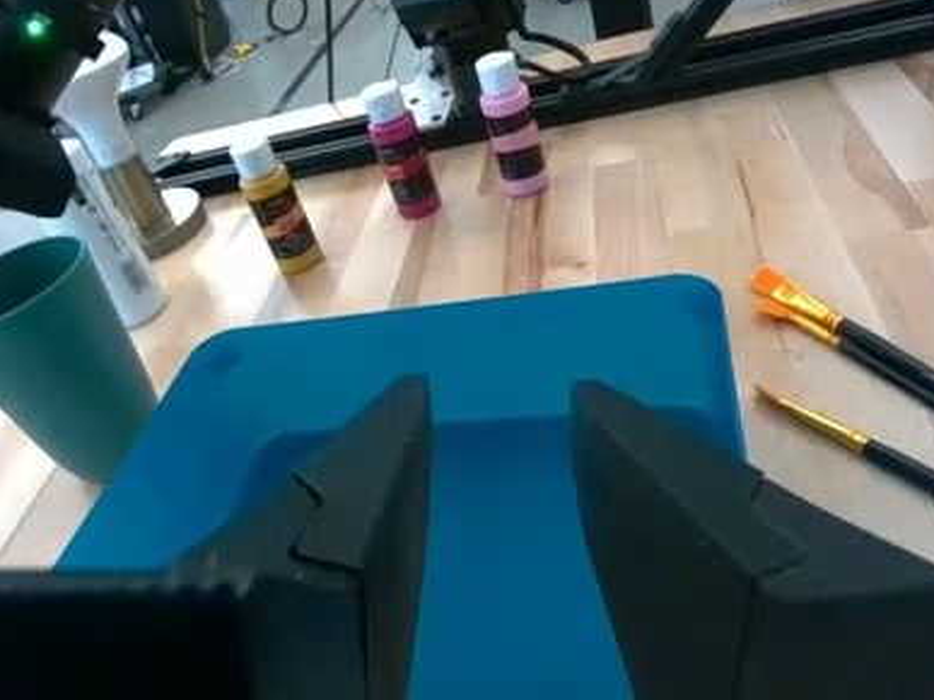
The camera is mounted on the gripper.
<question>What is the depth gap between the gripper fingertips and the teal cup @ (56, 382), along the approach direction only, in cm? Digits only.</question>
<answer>25</answer>
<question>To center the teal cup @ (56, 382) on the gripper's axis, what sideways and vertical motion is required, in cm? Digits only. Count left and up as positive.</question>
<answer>[+20, -13]</answer>
